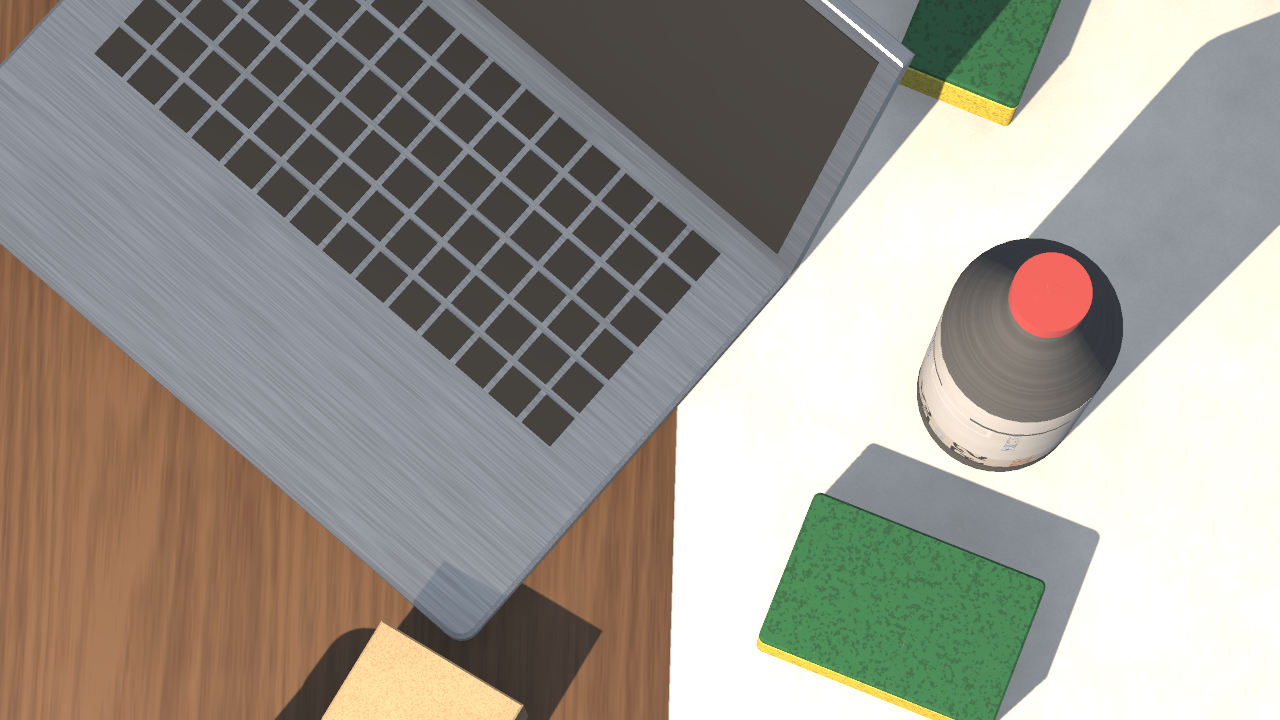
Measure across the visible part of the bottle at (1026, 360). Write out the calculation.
True span ≈ 6.7 cm
Opposite edges: (943, 310), (1091, 399)
Span in pixels = √((1091 − 943)² + (399 − 310)²) = 173 px
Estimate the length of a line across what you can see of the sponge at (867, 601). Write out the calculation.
True span ≈ 10.3 cm
Opposite edges: (784, 569), (1017, 661)
Span in pixels = √((1017 − 784)² + (661 − 569)²) = 251 px
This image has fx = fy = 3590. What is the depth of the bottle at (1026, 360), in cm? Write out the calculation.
Depth = focal length × true span ÷ span in pixels = 3590 × 6.7 ÷ 173 = 139.0 cm
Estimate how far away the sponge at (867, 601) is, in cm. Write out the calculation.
Depth = focal length × true span ÷ span in pixels = 3590 × 10.3 ÷ 251 = 147.3 cm
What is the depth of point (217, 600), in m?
1.526
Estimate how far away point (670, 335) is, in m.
1.534
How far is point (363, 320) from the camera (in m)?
1.536
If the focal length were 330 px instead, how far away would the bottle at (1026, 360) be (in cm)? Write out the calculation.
Depth = focal length × true span ÷ span in pixels = 330 × 6.7 ÷ 173 = 12.8 cm
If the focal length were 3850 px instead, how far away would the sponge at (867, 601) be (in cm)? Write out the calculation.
Depth = focal length × true span ÷ span in pixels = 3850 × 10.3 ÷ 251 = 158.0 cm
